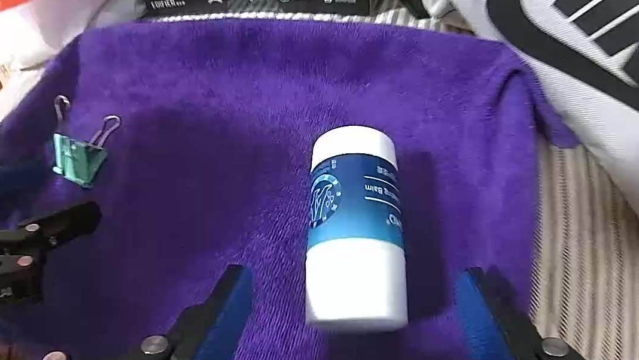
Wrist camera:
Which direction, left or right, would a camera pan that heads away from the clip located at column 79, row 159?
Right.

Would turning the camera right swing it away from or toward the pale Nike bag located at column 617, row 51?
Toward.

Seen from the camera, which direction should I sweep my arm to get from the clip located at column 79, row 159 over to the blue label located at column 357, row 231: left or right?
Right.

